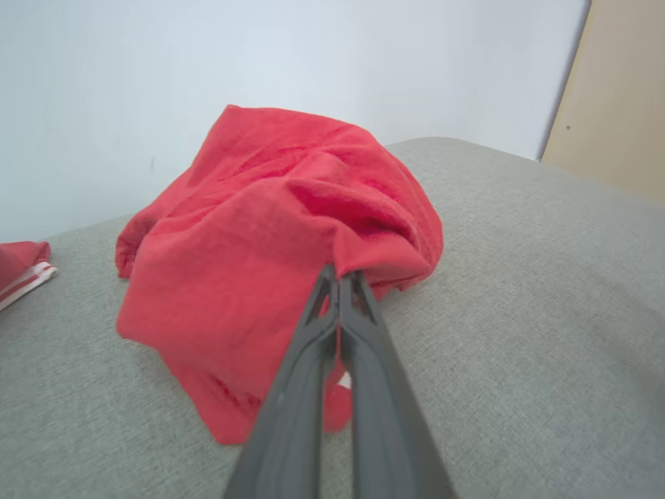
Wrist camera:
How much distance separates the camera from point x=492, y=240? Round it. Around 12 in
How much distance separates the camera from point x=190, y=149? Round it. Around 21 in
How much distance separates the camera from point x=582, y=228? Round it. Around 13 in
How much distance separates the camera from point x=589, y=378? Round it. Around 8 in
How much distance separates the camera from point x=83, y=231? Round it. Around 13 in
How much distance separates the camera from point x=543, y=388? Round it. Around 7 in
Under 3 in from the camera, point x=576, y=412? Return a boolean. False
